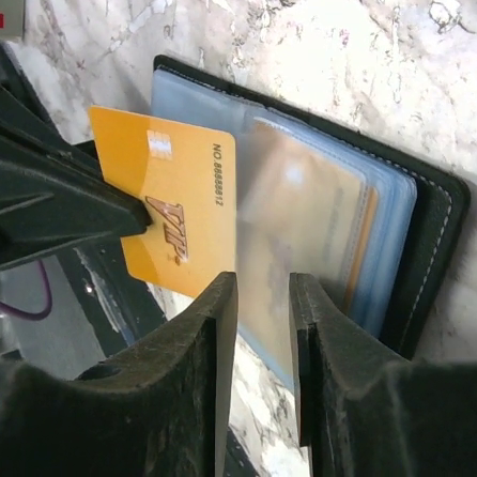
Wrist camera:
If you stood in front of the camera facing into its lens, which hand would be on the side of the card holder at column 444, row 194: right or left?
left
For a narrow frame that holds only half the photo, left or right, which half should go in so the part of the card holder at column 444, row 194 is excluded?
left
